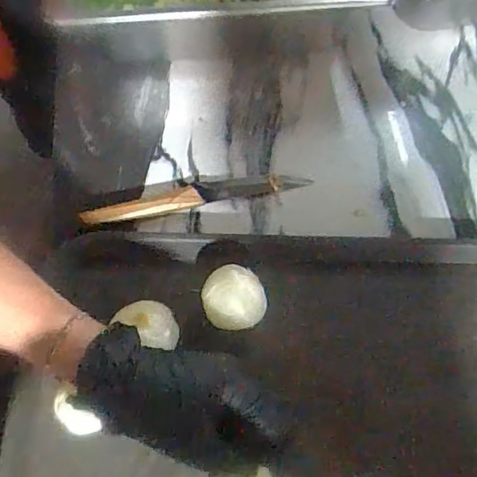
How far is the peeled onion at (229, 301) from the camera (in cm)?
42.0
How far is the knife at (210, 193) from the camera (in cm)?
47.5
